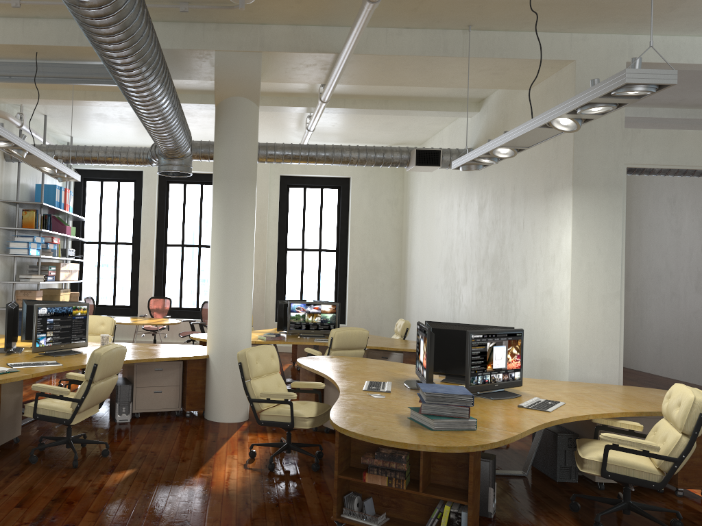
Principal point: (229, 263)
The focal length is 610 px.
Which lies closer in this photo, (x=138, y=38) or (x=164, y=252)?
(x=138, y=38)

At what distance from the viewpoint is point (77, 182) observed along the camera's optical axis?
45.4ft

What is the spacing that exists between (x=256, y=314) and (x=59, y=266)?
169 inches

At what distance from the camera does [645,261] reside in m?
12.4

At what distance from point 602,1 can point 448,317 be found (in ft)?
18.6

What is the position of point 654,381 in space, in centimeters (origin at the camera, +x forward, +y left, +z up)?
(1112, -777, -216)

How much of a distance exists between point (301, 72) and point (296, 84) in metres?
1.45

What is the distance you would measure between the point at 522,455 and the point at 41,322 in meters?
5.05

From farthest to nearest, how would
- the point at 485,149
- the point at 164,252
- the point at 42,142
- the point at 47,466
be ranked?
the point at 164,252
the point at 42,142
the point at 485,149
the point at 47,466

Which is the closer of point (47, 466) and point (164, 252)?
point (47, 466)

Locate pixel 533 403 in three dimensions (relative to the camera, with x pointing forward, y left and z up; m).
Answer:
(4.79, -2.39, -1.10)

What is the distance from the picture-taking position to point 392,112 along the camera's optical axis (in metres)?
9.47

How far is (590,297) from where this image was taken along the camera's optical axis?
6.55m

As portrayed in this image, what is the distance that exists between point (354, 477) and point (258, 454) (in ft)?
6.06

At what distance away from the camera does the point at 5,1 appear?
6.23m

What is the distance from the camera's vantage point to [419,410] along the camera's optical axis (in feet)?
13.2

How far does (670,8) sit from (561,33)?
3.17 ft

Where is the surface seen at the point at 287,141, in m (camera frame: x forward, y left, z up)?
(12.41, -1.18, 2.48)

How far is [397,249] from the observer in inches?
531

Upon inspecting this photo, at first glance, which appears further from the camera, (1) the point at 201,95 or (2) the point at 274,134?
(2) the point at 274,134

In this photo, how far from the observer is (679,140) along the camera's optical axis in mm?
6567

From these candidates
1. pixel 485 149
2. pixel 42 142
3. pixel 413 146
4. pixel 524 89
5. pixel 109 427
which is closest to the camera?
pixel 485 149

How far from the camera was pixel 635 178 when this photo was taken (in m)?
12.8
